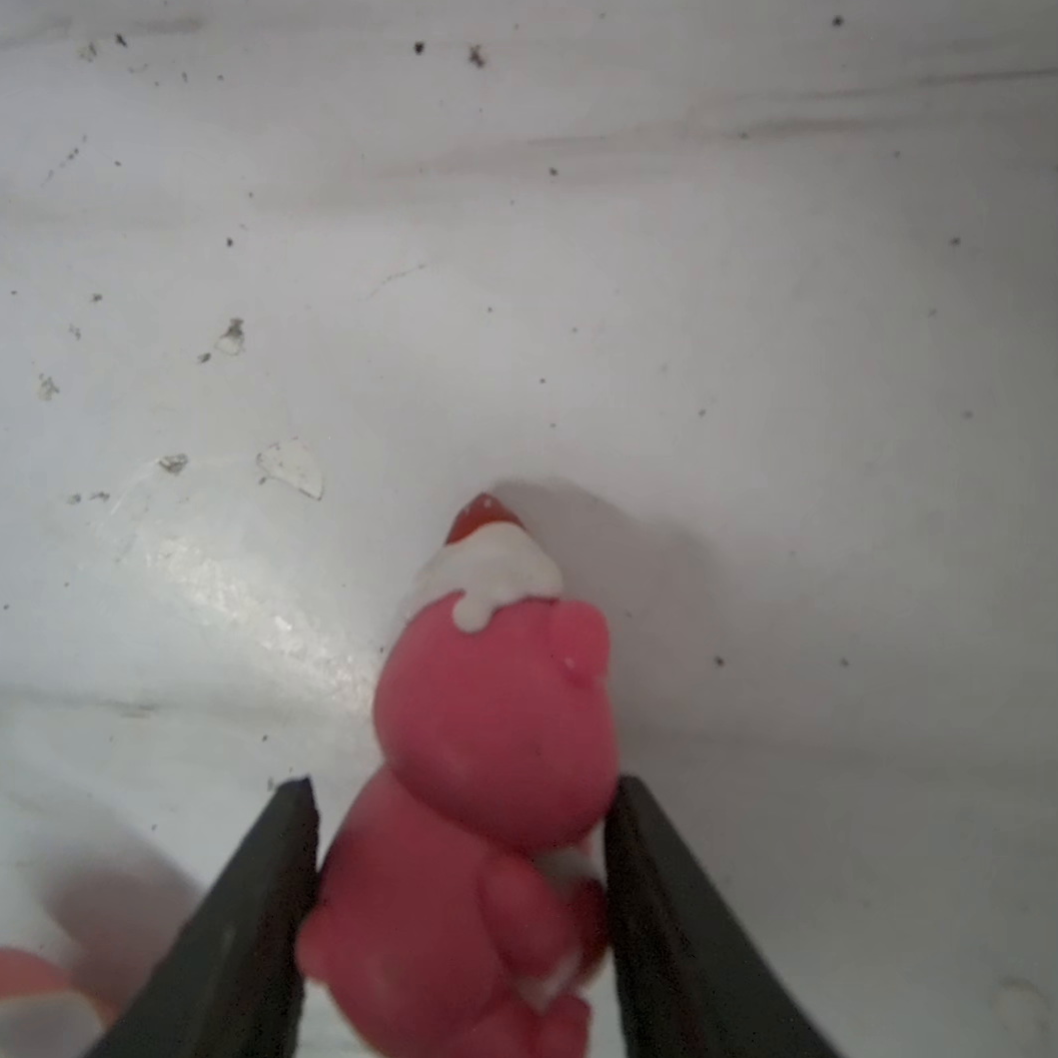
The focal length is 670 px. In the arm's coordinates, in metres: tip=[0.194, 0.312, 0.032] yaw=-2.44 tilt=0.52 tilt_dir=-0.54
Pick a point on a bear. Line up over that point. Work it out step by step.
Bear: pixel (485, 777)
Where the gripper would land: (447, 814)
Error right in the image: about 0.008 m
Error up in the image: about 0.011 m
Image right, in the arm's axes = (cos(yaw), sin(yaw)) = (cos(-2.44), sin(-2.44)) = (-0.764, -0.645)
Image up, in the arm's axes = (-sin(yaw), cos(yaw)) = (0.645, -0.764)
Move = error right * image right + error up * image up = 0.008 * (-0.764, -0.645) + 0.011 * (0.645, -0.764) = (0.001, -0.014) m
Target = tip + move = (0.194, 0.312) + (0.001, -0.014) = (0.195, 0.298) m
Distance to move = sqrt(0.001^2 + (-0.014)^2) = 0.014 m
Lined up before moving (within 0.02 m)? 0.014 < 0.02, so yes
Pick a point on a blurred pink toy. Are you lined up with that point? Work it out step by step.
Blurred pink toy: pixel (2, 1007)
Where the gripper would land: (447, 814)
Error right in the image: about -0.070 m
Error up in the image: about -0.034 m
Image right, in the arm's axes = (cos(yaw), sin(yaw)) = (cos(-2.44), sin(-2.44)) = (-0.764, -0.645)
Image up, in the arm's axes = (-sin(yaw), cos(yaw)) = (0.645, -0.764)
Move = error right * image right + error up * image up = -0.070 * (-0.764, -0.645) + (-0.034) * (0.645, -0.764) = (0.032, 0.071) m
Target = tip + move = (0.194, 0.312) + (0.032, 0.071) = (0.226, 0.383) m
Distance to move = sqrt(0.032^2 + 0.071^2) = 0.078 m
Lined up (within 0.02 m)? 0.078 >= 0.02, so no
